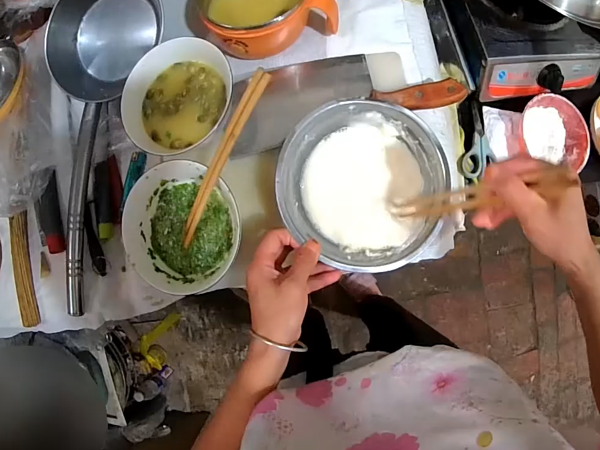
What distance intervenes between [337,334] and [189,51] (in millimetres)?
1060

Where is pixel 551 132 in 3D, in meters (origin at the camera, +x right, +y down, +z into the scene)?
(0.456, -0.171, 0.559)

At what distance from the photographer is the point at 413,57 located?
1.464 ft

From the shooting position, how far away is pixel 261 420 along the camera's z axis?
0.295 m

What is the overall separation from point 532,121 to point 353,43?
0.376m

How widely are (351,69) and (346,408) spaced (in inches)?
15.09

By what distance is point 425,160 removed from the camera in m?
0.404

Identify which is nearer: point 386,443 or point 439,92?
point 386,443

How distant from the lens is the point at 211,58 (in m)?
0.412

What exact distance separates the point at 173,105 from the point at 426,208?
32.0cm

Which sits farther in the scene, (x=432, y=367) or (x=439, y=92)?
(x=439, y=92)

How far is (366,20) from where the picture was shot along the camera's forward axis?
0.447 meters

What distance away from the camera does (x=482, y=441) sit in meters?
0.229

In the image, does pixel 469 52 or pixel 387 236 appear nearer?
pixel 387 236

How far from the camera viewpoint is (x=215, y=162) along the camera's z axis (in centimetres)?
36.6

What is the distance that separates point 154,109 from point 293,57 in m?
0.192

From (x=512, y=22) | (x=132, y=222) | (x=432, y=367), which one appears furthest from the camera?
(x=512, y=22)

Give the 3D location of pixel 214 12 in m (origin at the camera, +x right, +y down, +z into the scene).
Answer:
(-0.127, -0.269, 0.426)

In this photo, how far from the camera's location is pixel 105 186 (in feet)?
1.491

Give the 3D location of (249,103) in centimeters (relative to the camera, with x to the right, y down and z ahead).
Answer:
(-4.9, -10.8, 32.8)

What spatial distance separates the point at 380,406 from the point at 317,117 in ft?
0.976

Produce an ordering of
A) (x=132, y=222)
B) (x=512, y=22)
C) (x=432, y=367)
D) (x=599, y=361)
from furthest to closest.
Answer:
(x=512, y=22)
(x=132, y=222)
(x=432, y=367)
(x=599, y=361)

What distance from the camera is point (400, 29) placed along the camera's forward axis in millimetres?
444
